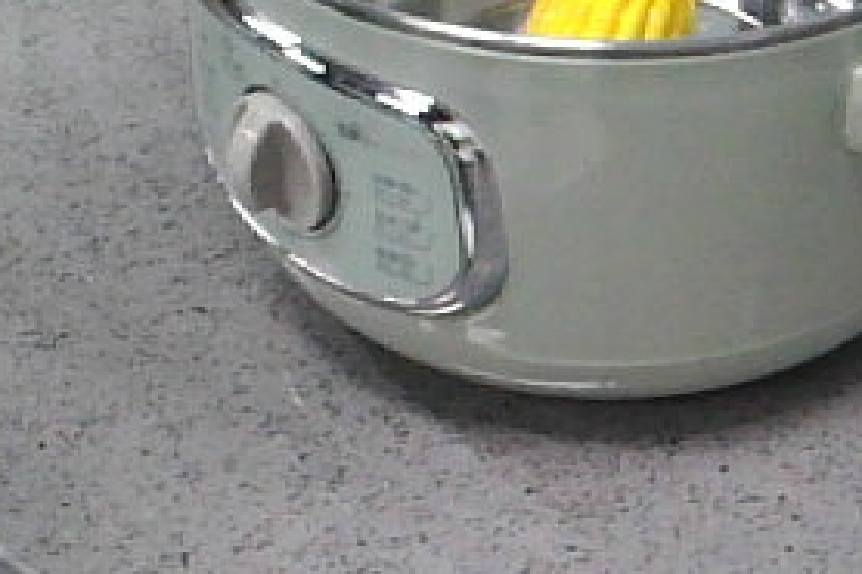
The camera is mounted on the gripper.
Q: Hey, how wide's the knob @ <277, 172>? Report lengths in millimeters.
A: 34 mm wide.
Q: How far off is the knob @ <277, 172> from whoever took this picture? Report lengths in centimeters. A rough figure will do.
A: Around 40 cm.
